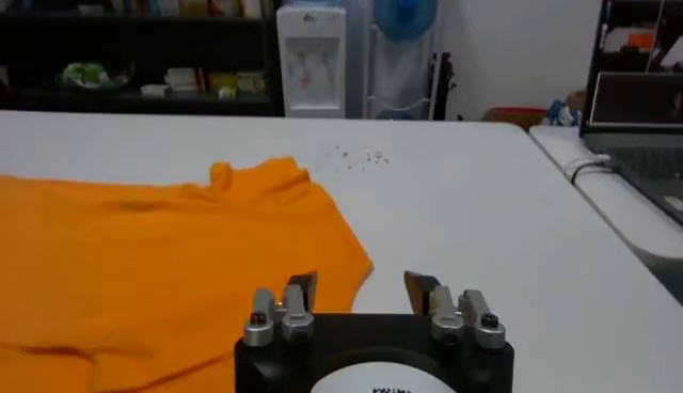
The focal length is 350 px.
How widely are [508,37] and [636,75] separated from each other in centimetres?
145.4

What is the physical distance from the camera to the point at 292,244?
1.328 ft

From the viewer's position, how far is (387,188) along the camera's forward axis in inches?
19.89

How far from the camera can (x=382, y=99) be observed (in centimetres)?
203.4

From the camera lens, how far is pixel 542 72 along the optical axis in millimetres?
1923

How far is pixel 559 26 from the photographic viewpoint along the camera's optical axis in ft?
5.92

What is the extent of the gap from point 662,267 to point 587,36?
6.309 ft

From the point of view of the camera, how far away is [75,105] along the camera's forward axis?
1.92 meters

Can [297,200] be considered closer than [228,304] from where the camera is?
No

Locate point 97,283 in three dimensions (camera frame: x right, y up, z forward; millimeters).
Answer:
(-251, -84, 354)

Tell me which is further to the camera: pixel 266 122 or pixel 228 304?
pixel 266 122

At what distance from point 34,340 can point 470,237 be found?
17.15 inches

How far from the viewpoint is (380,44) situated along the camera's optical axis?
188.8 centimetres

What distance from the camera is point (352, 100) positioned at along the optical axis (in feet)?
6.73

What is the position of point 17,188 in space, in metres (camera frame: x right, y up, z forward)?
(-0.464, 0.017, 0.497)

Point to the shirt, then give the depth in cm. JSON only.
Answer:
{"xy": [160, 256], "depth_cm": 38.8}

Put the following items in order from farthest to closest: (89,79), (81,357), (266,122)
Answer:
(89,79), (266,122), (81,357)

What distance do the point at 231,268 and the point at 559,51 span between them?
2.14m
